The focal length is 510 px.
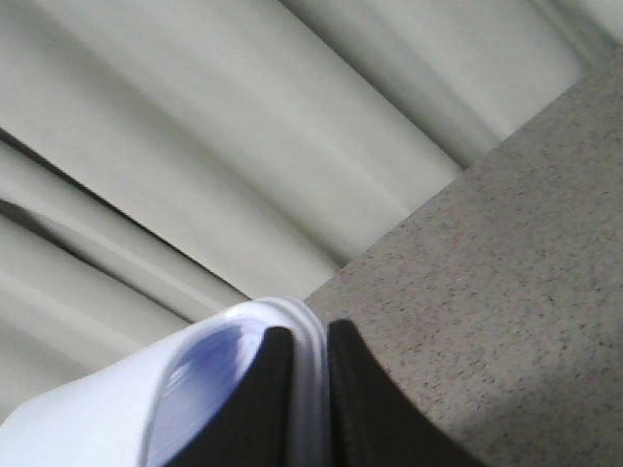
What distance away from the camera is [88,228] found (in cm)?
52.0

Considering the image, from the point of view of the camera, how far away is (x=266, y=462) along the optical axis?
65mm

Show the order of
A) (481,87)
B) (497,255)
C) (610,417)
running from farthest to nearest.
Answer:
(481,87)
(497,255)
(610,417)

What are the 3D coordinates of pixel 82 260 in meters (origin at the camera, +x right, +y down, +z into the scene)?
(-0.252, 0.030, 0.570)

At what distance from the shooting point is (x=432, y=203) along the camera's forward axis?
0.502 m

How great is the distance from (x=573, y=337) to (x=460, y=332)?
83 mm

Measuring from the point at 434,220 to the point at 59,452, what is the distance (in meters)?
0.388

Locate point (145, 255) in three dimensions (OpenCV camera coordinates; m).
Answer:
(-0.173, 0.023, 0.537)

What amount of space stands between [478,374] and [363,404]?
28.8 centimetres

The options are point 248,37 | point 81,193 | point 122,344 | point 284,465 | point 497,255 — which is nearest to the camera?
point 284,465

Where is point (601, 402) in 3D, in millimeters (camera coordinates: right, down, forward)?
(151, 88, 271)

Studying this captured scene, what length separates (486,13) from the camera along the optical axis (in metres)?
0.424

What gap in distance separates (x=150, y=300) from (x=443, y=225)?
1.117 ft

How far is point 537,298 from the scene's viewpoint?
1.121 feet

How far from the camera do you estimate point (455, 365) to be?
1.178ft

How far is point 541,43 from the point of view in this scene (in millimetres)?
441

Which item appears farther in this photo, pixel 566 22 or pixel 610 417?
pixel 566 22

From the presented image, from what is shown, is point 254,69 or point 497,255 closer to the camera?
point 497,255

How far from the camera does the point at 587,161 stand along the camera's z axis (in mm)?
385

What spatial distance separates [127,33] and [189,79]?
0.209 feet

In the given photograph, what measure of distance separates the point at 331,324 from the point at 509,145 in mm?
410

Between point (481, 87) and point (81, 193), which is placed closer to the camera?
point (481, 87)

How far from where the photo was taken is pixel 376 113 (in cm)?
46.6
